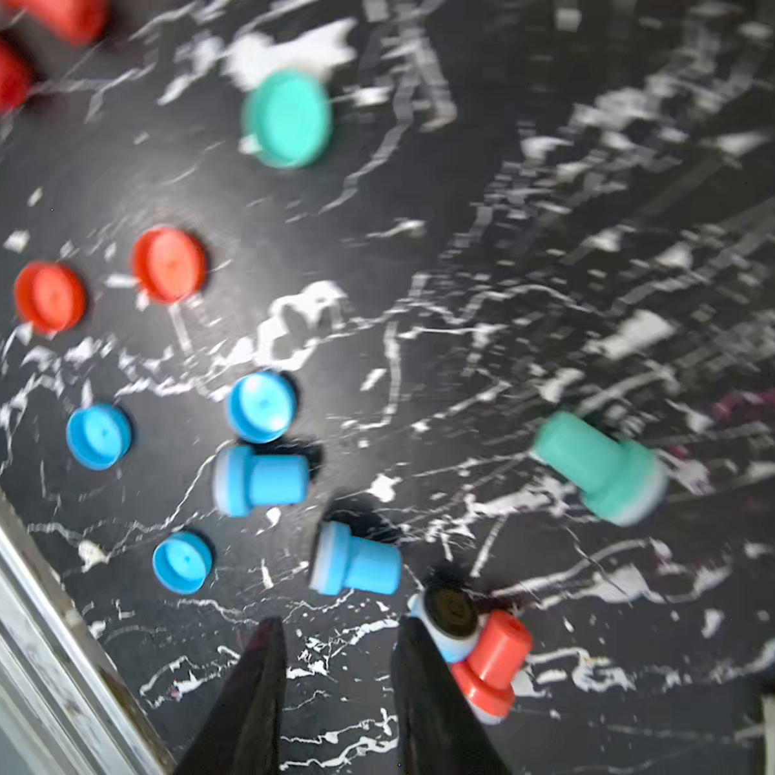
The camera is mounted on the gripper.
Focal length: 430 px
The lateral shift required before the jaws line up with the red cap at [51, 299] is 12 cm left.
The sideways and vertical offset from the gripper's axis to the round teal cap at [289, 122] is 2 cm left and 10 cm up.
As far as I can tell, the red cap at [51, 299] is 18 cm from the camera.
